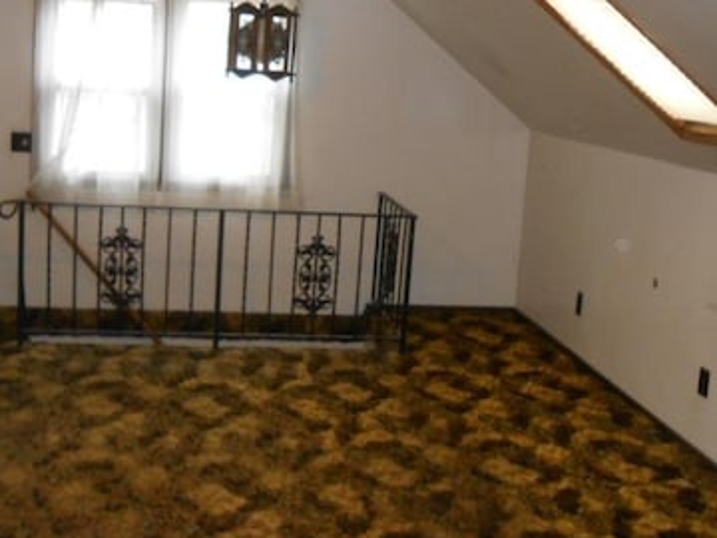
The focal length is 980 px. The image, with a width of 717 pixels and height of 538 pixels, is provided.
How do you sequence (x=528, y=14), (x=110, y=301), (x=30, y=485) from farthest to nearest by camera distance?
1. (x=110, y=301)
2. (x=528, y=14)
3. (x=30, y=485)

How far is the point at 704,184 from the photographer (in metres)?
4.39

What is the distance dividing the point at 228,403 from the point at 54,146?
211 cm

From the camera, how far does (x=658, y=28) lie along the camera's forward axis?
3247mm

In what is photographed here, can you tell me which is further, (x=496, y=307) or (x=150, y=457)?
(x=496, y=307)

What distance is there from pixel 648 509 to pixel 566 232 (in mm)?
2333

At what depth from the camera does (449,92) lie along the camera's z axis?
20.6ft

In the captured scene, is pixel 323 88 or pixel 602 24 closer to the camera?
pixel 602 24

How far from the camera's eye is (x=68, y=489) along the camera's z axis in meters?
3.62

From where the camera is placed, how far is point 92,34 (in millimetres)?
5620

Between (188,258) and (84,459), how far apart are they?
7.75 feet

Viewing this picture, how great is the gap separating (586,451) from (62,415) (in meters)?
2.30

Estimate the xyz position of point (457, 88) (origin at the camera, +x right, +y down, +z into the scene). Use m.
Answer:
(0.63, -1.16, 6.29)

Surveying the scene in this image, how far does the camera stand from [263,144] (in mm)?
5936

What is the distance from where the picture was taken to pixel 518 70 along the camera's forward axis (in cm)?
526

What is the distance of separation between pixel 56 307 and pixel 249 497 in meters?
2.85

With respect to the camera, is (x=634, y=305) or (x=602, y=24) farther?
(x=634, y=305)

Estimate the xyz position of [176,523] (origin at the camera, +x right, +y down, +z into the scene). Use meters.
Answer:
(-0.64, 0.88, 3.44)

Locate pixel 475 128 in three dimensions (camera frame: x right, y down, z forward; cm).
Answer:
(75, -91, 637)

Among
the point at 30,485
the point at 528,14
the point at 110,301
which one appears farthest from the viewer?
the point at 110,301

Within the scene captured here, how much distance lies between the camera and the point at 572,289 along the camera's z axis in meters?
5.74

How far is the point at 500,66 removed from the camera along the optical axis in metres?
5.45

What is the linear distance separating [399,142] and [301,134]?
0.64 m
